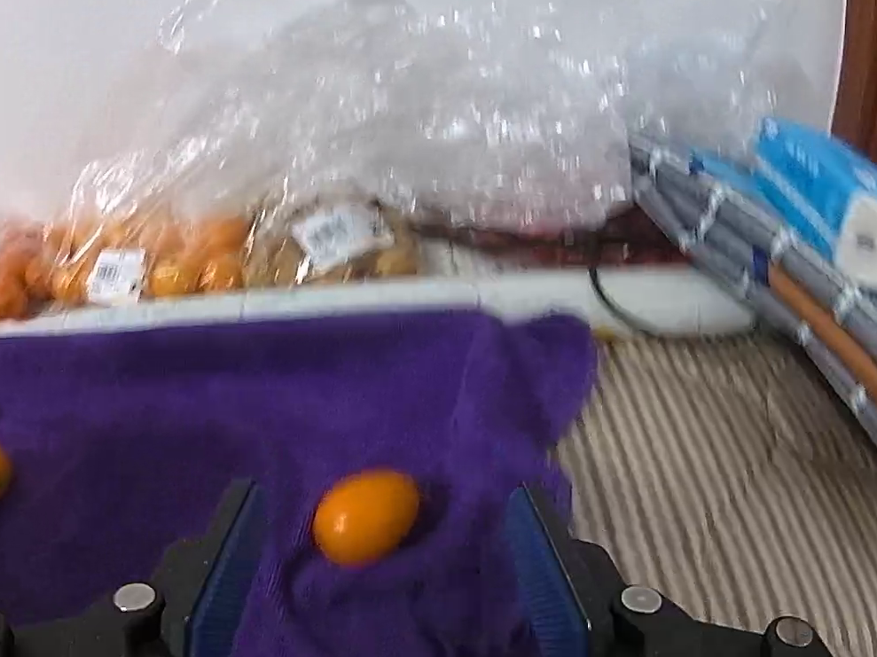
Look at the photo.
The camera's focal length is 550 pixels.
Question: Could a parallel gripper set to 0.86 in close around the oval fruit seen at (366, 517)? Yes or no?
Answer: No

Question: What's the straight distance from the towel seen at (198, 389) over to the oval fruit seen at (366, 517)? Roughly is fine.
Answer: ~5 in

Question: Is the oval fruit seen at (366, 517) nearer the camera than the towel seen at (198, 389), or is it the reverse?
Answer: The oval fruit

